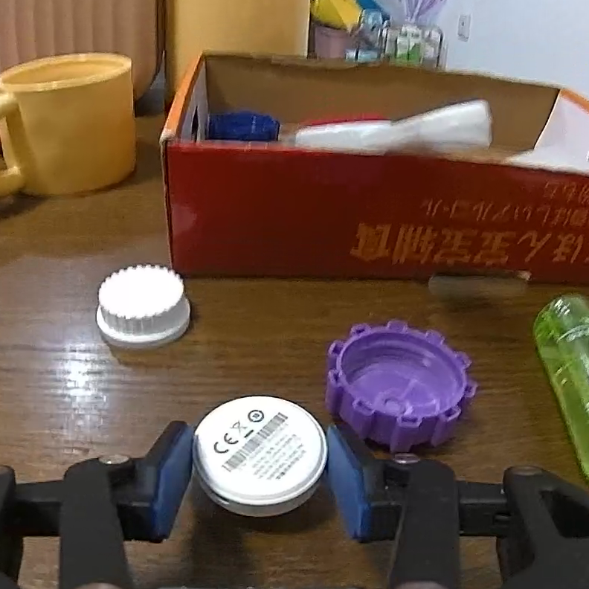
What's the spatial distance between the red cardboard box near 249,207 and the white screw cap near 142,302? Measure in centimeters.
roughly 6.4 cm

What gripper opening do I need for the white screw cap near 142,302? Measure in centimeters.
roughly 3.9 cm

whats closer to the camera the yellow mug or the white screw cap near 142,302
the white screw cap

